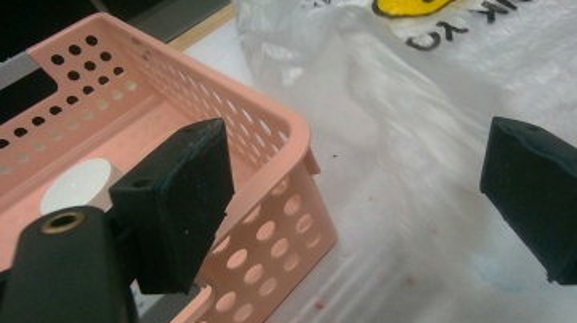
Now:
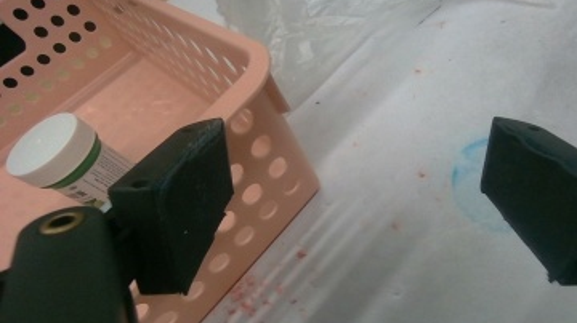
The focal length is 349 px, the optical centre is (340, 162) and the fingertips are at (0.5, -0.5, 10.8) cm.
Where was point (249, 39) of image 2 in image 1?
[289, 109]
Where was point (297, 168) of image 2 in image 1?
[319, 222]
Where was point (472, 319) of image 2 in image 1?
out of view
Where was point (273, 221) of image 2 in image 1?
[294, 272]
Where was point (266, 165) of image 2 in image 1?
[295, 221]
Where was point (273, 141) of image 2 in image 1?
[302, 199]
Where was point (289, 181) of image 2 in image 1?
[312, 235]
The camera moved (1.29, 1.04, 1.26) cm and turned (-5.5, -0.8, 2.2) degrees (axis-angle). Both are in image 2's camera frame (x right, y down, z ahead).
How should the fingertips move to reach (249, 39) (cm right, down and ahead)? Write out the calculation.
In image 1: (289, 109)
Lens distortion: small
With the camera's turn undone = (289, 109) rotated by (5.5, 0.8, -2.2) degrees = (290, 76)
Parallax in x = 290 - 249 = 41 px
Pixels from centre = 290 - 340 = -50 px
Depth = (focal length · move right - pixels from centre · move ahead) / parallax = (349 · 1.29 - (-50) · 1.26) / 41 = (450.21 - (-63)) / 41 = 513.21 / 41 = 12.5 cm
Right of the camera = (x - centre x) · depth / focal length = (249 - 340) · 12.5 / 349 = -3.3 cm
Down from the camera = (y - centre y) · depth / focal length = (39 - 162) · 12.5 / 349 = -4.4 cm
Offset = (right, down, depth) - fingertips = (-3.3, -4.4, 12.5) - (0.5, -0.5, 10.8) = (-3.8, -3.9, 1.7) cm
Between the fingers? no
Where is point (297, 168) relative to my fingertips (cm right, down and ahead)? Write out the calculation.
In image 1: (319, 222)
Lens distortion: small
With the camera's turn undone = (319, 222) rotated by (5.5, 0.8, -2.2) degrees = (326, 189)
Parallax in x = 326 - 297 = 29 px
Pixels from centre = 326 - 340 = -14 px
Depth = (focal length · move right - pixels from centre · move ahead) / parallax = (349 · 1.29 - (-14) · 1.26) / 29 = (450.21 - (-17.64)) / 29 = 467.85 / 29 = 16.1 cm
Right of the camera = (x - centre x) · depth / focal length = (297 - 340) · 16.1 / 349 = -2.0 cm
Down from the camera = (y - centre y) · depth / focal length = (168 - 162) · 16.1 / 349 = 0.3 cm
Offset = (right, down, depth) - fingertips = (-2.0, 0.3, 16.1) - (0.5, -0.5, 10.8) = (-2.5, 0.8, 5.3) cm
Between the fingers? no
